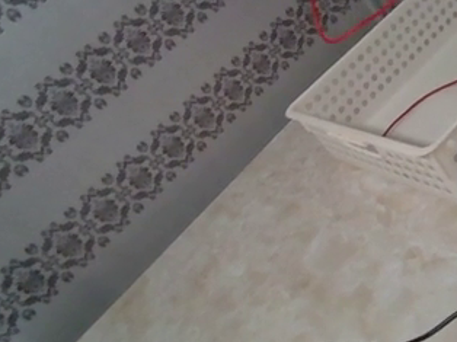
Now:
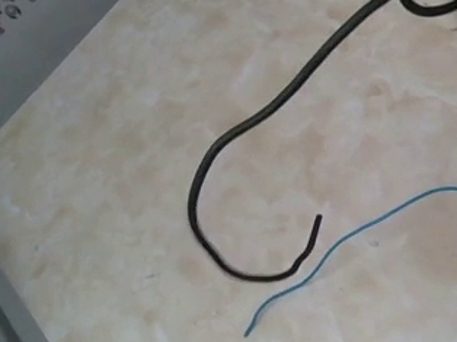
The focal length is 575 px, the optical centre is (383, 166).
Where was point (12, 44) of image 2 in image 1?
[134, 232]
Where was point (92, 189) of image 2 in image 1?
out of view
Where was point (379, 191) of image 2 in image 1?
[413, 329]
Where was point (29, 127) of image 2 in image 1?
[142, 296]
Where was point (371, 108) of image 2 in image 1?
[408, 268]
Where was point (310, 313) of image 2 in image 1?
out of view
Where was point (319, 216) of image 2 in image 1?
out of view
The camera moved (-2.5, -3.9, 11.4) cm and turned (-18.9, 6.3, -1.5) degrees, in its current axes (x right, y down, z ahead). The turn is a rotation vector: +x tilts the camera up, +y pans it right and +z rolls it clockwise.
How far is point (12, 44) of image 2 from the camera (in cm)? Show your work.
Same point in image 1: (134, 232)
Lens distortion: too large to triangulate
Estimated depth: about 59.4 cm
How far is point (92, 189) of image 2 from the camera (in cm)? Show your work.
Same point in image 1: out of view, so can't triangulate
Estimated depth: about 44.6 cm
